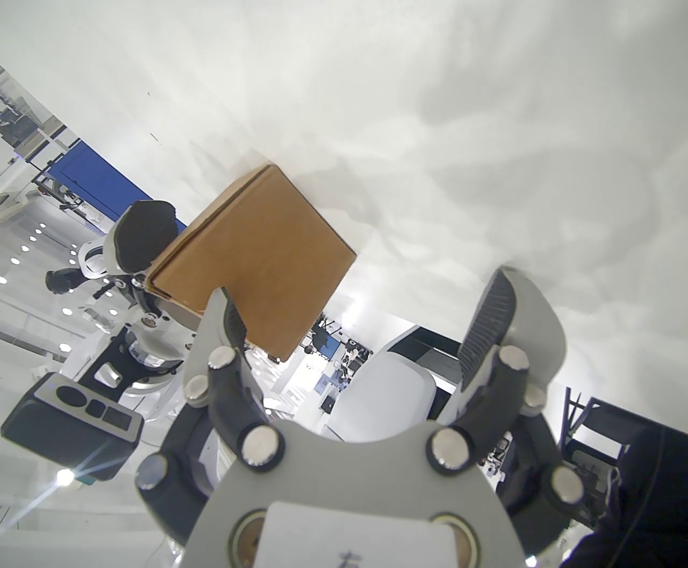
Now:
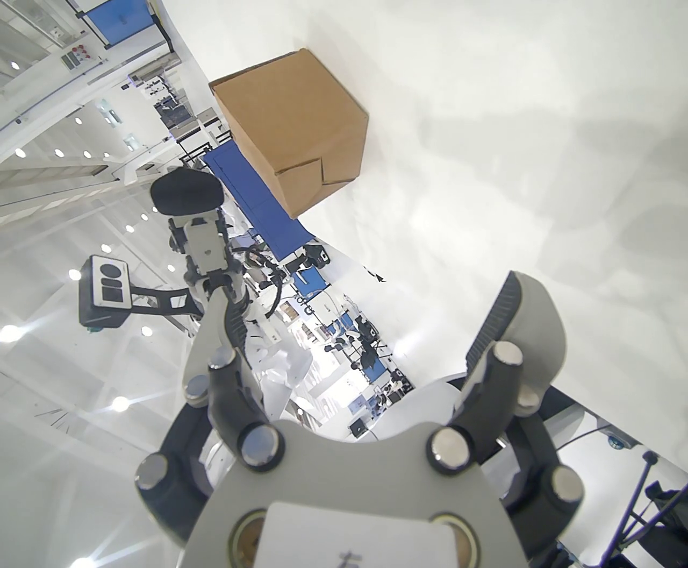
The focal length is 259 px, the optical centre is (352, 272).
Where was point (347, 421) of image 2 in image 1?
[317, 402]
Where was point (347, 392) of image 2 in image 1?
[310, 376]
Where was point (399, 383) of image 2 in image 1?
[354, 351]
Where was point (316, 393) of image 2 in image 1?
[279, 388]
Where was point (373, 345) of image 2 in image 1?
[321, 325]
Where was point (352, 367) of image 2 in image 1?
[307, 351]
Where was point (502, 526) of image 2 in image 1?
on the gripper
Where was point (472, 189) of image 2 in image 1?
[317, 148]
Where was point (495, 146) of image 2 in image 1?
[313, 67]
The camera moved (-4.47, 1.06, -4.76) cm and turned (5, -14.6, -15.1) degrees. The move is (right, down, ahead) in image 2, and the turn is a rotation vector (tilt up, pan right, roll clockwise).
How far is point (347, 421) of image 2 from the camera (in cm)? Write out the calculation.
Same point in image 1: (317, 402)
Lens distortion: small
With the camera's turn undone = (317, 402) rotated by (-5, 14.6, 15.1) degrees = (346, 423)
Shift in y = 423 − 421 = 2 px, too small to triangulate
Depth ≈ 551.3 cm
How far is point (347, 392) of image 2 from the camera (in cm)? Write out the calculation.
Same point in image 1: (310, 376)
Lens distortion: small
With the camera's turn undone = (310, 376) rotated by (-5, 14.6, 15.1) degrees = (346, 394)
Shift in y = 394 − 392 = 2 px, too small to triangulate
Depth ≈ 544.9 cm
